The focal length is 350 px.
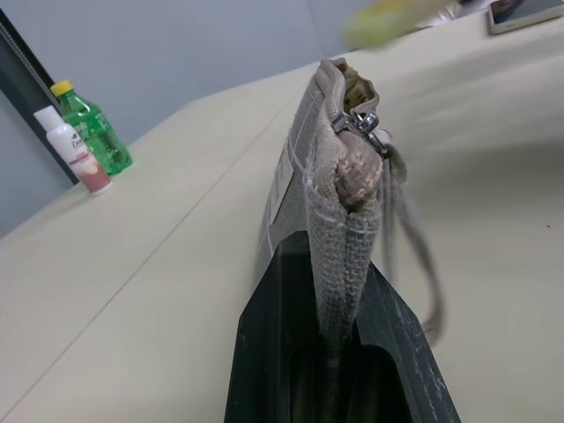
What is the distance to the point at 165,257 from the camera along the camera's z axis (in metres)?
0.318

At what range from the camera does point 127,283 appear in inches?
12.10

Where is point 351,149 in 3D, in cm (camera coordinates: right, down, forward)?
(1.3, -1.3, 6.7)

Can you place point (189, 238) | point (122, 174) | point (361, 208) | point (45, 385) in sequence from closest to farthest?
1. point (361, 208)
2. point (45, 385)
3. point (189, 238)
4. point (122, 174)

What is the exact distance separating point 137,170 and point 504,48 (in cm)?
54.8

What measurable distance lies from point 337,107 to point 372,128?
0.010 m

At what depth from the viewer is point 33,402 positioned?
0.231 metres

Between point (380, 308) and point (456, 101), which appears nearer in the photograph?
point (380, 308)

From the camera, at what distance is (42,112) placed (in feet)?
1.602

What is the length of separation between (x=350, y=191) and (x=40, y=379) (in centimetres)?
28.9

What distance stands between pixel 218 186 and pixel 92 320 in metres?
0.186

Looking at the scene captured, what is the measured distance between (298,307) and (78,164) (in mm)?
562

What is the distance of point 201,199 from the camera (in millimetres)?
388

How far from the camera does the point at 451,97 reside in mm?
352

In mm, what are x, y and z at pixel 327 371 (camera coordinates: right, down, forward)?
(8, 28, 62)

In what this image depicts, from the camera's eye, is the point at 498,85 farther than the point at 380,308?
Yes

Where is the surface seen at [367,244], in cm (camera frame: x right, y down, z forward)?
(1.4, 0.5, 6.0)

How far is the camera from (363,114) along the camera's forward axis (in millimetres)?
95

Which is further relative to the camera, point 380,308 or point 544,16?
point 544,16

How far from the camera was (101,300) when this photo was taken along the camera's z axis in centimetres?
30.1

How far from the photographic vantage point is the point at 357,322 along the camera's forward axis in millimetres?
60

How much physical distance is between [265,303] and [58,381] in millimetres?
252

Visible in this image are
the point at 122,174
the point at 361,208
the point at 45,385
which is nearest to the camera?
the point at 361,208
